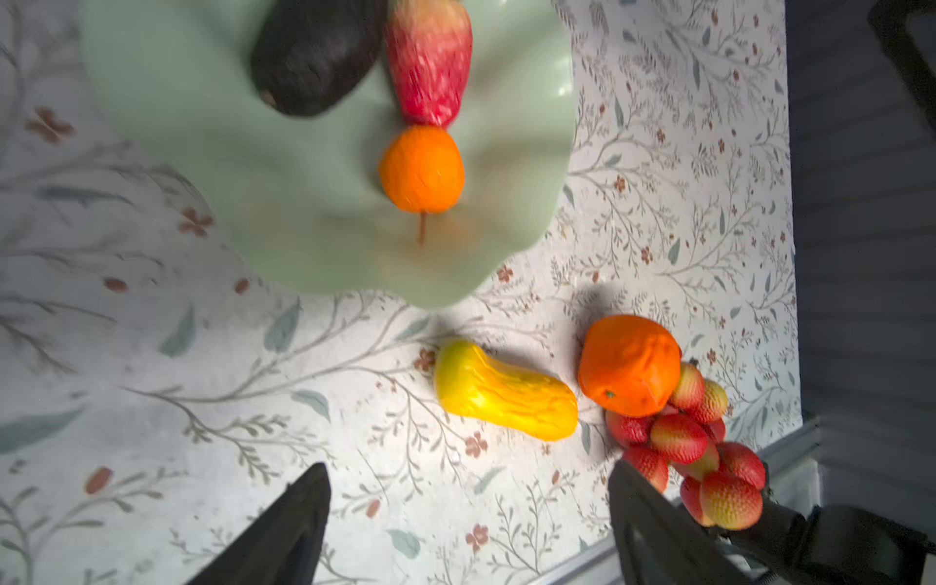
- If fog creeps into the image from the top edge, which of the small tangerine at column 420, row 169 or the yellow-orange squash is swallowed first?
- the small tangerine
- If the photo is rotated 180 degrees, on which side of the large orange at column 629, row 364 does the small tangerine at column 420, row 169 appear, right or left?
- right
- A horizontal line sweeps up the photo from the bottom edge. Which of the small tangerine at column 420, row 169 or the large orange at column 629, row 364 does it touch first?
- the large orange
